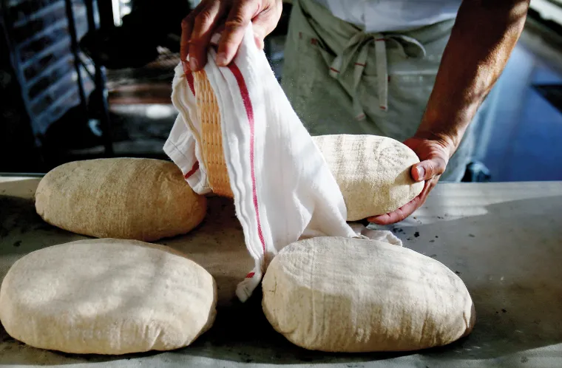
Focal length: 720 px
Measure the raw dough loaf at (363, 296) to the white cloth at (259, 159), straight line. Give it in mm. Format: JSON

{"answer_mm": 224}

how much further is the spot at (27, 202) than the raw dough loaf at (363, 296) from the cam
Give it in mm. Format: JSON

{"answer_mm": 285}

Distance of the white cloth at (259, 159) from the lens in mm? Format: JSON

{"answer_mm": 955}

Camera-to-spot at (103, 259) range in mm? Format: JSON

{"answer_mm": 933}

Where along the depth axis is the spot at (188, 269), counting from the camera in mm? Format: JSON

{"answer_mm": 943}

